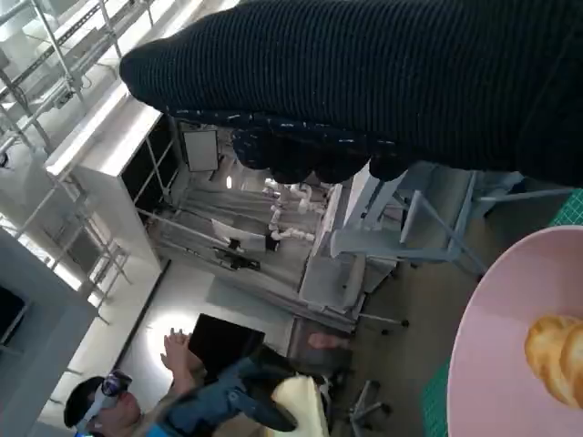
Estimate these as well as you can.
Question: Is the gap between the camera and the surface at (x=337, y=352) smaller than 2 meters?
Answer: No

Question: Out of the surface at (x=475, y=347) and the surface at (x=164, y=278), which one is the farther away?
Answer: The surface at (x=164, y=278)

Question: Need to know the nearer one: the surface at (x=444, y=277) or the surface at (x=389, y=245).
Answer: The surface at (x=389, y=245)

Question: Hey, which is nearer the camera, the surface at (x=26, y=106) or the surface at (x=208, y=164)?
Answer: The surface at (x=26, y=106)

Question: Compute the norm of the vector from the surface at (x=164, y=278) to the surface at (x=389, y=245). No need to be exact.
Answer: Approximately 3.6 meters

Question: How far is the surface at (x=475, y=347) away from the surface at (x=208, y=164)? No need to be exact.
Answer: Approximately 4.4 meters

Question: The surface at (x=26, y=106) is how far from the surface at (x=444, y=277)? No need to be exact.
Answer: Approximately 3.1 meters

